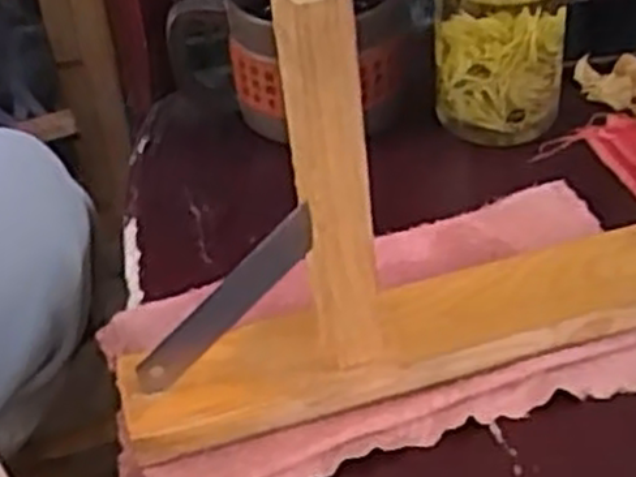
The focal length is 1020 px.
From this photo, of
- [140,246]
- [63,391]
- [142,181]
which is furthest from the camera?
[63,391]

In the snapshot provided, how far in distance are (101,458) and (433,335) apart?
0.965 ft

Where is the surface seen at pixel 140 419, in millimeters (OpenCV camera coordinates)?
(-68, 69, 398)

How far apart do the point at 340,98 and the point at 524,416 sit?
6.30 inches

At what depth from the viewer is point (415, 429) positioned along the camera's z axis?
1.333 ft

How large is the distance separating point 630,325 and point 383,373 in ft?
0.360

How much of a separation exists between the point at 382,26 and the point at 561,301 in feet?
0.637

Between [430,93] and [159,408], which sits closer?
[159,408]

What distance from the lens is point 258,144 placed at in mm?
579

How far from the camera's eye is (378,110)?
56.7cm

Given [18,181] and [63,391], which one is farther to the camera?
[63,391]

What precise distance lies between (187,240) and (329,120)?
0.194 meters

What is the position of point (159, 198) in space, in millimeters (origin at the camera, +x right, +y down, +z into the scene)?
(-85, -22, 556)

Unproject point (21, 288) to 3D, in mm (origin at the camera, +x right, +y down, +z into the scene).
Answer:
(-157, 26, 553)

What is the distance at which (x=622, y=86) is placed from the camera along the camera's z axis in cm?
58.9

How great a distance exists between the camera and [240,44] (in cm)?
55.4

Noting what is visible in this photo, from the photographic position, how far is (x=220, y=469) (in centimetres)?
39.9

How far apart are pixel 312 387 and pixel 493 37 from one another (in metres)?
0.228

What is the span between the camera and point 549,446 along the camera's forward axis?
1.298 feet

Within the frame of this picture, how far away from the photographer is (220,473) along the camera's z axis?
39.7 cm

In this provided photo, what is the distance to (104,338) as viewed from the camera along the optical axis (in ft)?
1.527

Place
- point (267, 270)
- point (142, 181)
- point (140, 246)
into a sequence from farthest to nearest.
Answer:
point (142, 181) > point (140, 246) > point (267, 270)

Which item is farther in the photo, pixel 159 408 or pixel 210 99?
pixel 210 99
